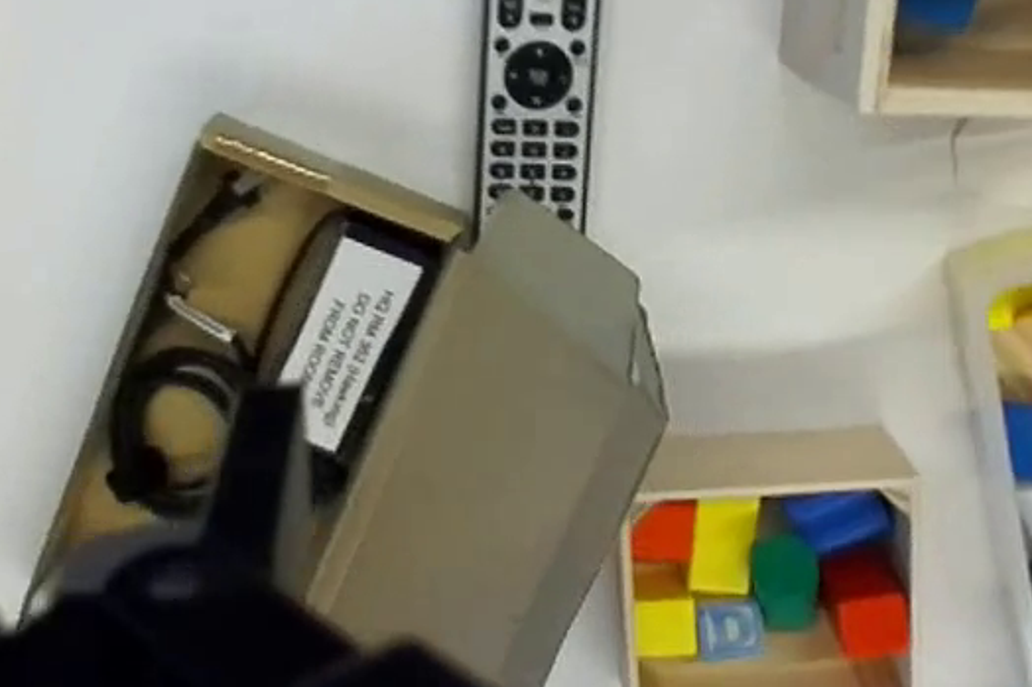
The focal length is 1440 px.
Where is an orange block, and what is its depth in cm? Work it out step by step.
Pixel: (859, 585)
Edge pixels: (848, 552), (882, 657)
Apparent span = √((882 - 848)² + (657 - 552)²) = 110 px
Real span ≈ 4.7 cm
Distance from the camera = focal length × real span / apparent span = 1440 × 4.7 / 110 = 61.5 cm
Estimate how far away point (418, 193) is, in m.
0.664
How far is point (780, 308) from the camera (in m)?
0.672
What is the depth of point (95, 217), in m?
0.672
